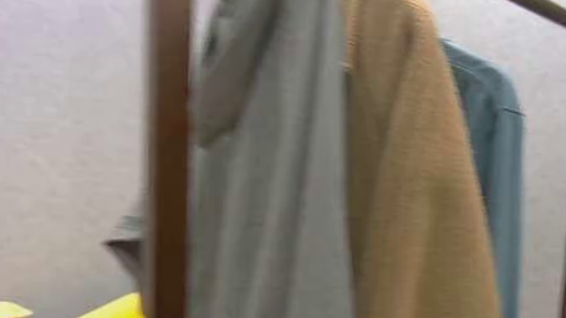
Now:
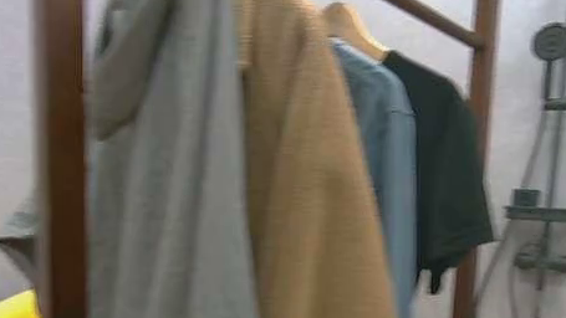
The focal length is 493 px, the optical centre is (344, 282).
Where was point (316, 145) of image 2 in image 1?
[422, 149]
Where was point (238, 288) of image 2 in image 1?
[336, 302]
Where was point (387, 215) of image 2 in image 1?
[495, 224]
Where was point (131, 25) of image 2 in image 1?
[235, 32]
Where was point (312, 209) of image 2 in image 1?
[417, 218]
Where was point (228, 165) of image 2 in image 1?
[329, 172]
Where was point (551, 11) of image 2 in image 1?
out of view
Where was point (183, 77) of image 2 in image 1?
[285, 82]
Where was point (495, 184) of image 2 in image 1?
out of view
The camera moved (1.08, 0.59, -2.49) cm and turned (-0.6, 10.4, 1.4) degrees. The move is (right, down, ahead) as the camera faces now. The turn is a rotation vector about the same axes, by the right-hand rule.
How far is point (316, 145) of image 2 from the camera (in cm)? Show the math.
In image 1: (422, 149)
Lens distortion: small
With the camera's turn undone = (422, 149) rotated by (0.6, -10.4, -1.4) degrees = (329, 144)
Shift in x = 329 − 316 = 13 px
Pixels from centre = 329 − 344 = -15 px
Depth = (focal length × move right − pixels from centre × move ahead) ÷ shift = (493 × 1.08 − (-15) × (-2.49)) ÷ 13 = (532.44 − 37.35) ÷ 13 = 495.09 ÷ 13 = 38.1 cm
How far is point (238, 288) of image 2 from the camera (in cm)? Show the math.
In image 1: (336, 302)
Lens distortion: small
With the camera's turn undone = (336, 302) rotated by (0.6, -10.4, -1.4) degrees = (246, 298)
Shift in y = 298 − 288 = 10 px
Pixels from centre = 298 − 282 = 16 px
Depth = (focal length × move down − pixels from centre × move ahead) ÷ shift = (493 × 0.59 − 16 × (-2.49)) ÷ 10 = (290.87 − (-39.84)) ÷ 10 = 330.71 ÷ 10 = 33.1 cm
